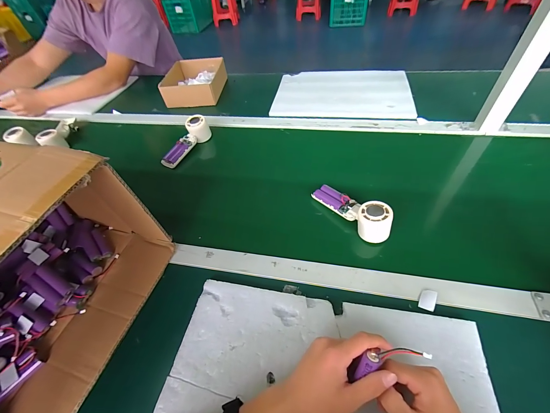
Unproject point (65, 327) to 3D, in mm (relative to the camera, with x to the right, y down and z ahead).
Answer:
(-337, 194, 408)

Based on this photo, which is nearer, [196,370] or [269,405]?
[269,405]

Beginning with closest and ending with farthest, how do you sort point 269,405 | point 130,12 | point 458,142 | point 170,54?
point 269,405, point 458,142, point 130,12, point 170,54

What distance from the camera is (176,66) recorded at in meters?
0.892

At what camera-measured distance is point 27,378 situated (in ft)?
1.174

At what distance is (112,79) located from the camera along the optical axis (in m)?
0.966

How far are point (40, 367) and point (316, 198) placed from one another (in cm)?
51.7

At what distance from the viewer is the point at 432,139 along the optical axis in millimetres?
640

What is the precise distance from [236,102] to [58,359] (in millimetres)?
756

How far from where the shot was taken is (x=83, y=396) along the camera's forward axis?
34.3cm

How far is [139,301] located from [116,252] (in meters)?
0.128

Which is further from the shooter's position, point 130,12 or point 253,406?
point 130,12

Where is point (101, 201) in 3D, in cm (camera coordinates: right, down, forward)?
(-34.2, -0.9, 50.0)

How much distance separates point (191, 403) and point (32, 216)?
287 mm

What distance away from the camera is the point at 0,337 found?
35.6 cm

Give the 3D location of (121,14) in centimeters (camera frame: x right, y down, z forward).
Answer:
(-53.1, -66.3, 87.8)

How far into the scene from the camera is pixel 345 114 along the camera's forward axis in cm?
72.7

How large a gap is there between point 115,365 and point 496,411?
0.491 m

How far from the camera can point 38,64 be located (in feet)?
3.397

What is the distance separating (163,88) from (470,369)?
0.949 metres

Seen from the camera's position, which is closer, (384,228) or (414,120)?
(384,228)

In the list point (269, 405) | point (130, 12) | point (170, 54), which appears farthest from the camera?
point (170, 54)

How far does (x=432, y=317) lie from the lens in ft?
1.187
